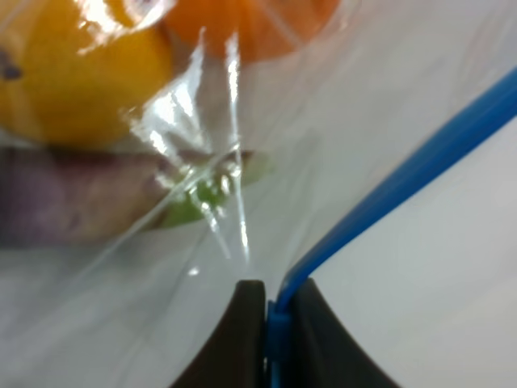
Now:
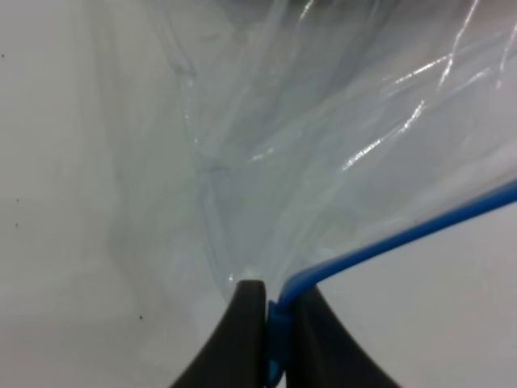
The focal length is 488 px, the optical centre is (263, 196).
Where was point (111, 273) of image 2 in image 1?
out of view
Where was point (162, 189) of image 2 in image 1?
out of view
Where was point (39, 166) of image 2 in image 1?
out of view
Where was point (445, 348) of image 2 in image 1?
out of view
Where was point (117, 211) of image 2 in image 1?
out of view
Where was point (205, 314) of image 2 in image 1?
out of view
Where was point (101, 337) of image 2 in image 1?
out of view
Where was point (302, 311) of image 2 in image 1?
on the gripper
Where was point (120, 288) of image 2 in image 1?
out of view
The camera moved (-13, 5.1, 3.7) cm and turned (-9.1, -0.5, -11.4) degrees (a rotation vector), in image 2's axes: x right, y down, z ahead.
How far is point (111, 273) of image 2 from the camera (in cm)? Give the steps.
Match in image 1: out of view, so can't triangulate
Depth by eye ≈ 18.8 cm
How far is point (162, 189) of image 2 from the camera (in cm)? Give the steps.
Match in image 1: out of view, so can't triangulate
Depth by eye ≈ 18.4 cm
